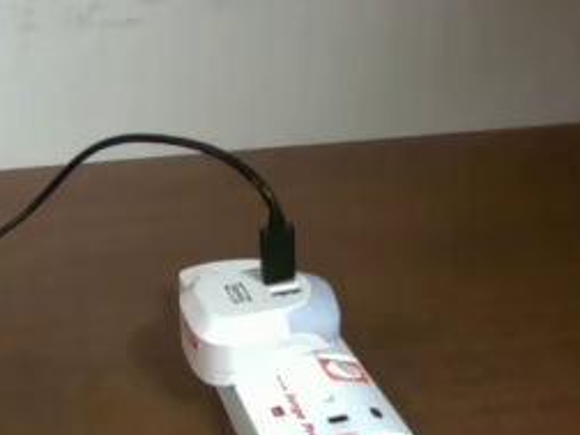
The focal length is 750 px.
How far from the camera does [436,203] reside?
57.2cm

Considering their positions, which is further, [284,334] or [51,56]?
[51,56]

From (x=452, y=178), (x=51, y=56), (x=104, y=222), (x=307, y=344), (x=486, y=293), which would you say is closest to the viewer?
(x=307, y=344)

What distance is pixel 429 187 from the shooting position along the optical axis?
59.5 cm

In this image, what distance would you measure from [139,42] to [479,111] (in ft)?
0.988

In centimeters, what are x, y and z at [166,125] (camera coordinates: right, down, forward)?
(-10.2, -7.6, 61.4)

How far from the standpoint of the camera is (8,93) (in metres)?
0.562

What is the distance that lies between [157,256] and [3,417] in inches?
6.65

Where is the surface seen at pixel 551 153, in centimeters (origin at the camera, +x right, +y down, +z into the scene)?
(20.3, -5.1, 66.4)

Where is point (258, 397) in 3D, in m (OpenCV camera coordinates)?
(-0.014, 0.079, 0.330)

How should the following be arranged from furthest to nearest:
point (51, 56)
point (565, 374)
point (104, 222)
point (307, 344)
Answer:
point (51, 56) > point (104, 222) > point (565, 374) > point (307, 344)

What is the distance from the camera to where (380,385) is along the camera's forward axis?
0.384 metres

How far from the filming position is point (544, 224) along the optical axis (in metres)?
0.550

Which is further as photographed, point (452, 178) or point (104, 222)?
point (452, 178)

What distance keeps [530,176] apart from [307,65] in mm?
189

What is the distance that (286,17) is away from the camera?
0.606 m

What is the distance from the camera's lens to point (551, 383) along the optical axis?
1.305 ft

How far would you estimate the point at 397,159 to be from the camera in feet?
2.094

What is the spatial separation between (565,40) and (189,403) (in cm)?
48.5

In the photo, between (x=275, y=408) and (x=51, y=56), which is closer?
(x=275, y=408)

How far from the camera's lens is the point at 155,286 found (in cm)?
45.1

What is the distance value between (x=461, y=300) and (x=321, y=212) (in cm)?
12.8

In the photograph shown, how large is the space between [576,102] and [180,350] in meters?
0.471
